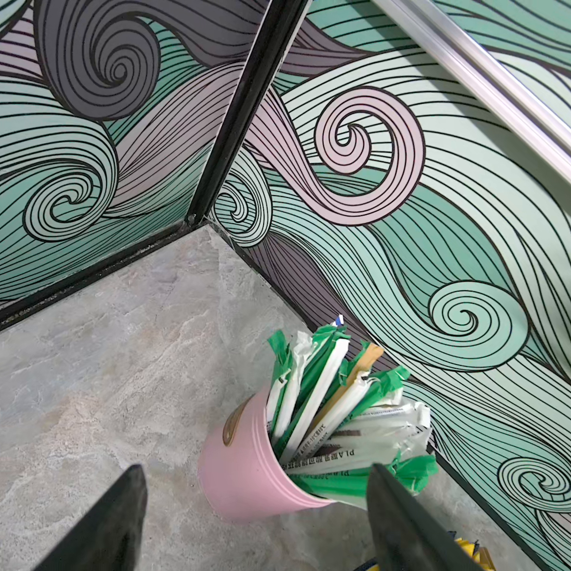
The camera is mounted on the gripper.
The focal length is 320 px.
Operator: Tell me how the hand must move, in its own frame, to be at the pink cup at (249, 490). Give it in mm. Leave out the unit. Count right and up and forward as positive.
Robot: -4, -187, 121
